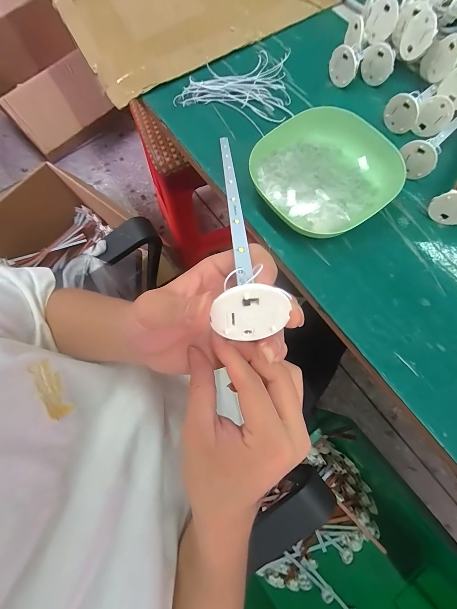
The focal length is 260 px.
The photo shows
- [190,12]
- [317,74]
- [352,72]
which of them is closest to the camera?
[352,72]

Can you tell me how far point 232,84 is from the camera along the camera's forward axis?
0.337 meters

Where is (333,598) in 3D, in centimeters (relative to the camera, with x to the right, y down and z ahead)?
(31.1, 86.8, 76.3)

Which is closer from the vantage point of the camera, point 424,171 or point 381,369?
point 381,369

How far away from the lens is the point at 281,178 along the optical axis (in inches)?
11.41

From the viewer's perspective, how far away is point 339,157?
302mm

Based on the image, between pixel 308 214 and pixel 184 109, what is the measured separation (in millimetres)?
225

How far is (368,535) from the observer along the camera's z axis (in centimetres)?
73.1

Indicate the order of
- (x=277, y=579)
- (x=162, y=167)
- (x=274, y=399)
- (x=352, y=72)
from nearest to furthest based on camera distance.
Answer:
1. (x=274, y=399)
2. (x=352, y=72)
3. (x=162, y=167)
4. (x=277, y=579)

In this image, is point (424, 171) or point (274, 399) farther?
point (424, 171)

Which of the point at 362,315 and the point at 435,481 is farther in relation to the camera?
the point at 435,481

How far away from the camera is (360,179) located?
0.961ft

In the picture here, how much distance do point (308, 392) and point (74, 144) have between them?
5.091 ft

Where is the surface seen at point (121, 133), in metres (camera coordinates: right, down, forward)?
(-0.554, -0.886, 1.337)

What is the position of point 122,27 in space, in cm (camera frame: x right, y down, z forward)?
(-16.5, -43.2, 40.3)

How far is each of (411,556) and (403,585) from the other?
0.082 metres

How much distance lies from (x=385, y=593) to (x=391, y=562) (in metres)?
0.085

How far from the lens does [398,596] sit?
2.475ft

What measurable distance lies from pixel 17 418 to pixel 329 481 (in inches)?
34.91

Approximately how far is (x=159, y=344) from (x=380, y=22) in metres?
0.455

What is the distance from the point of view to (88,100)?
43.98 inches

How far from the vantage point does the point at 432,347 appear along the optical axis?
0.245 metres

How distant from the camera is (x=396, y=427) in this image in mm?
918
